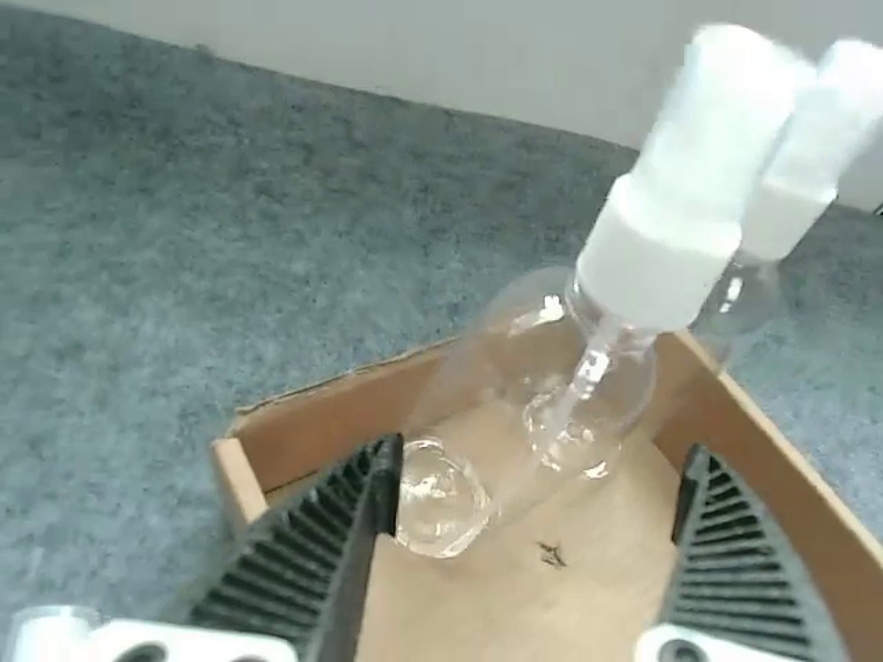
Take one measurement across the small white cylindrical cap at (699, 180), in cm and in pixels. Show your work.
True span ≈ 1.7 cm
Edge pixels: (642, 152), (746, 204)
Span in pixels = sqrt((746 - 642)^2 + (204 - 152)^2) = 116 px
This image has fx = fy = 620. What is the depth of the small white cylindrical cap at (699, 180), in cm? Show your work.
Distance = focal length * true span / span in pixels = 620 * 1.7 / 116 = 9.1 cm
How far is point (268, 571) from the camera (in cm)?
8.3
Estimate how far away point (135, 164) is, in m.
0.25
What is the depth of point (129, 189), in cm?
23.9
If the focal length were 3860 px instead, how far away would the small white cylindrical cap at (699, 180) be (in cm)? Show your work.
Distance = focal length * true span / span in pixels = 3860 * 1.7 / 116 = 56.6 cm
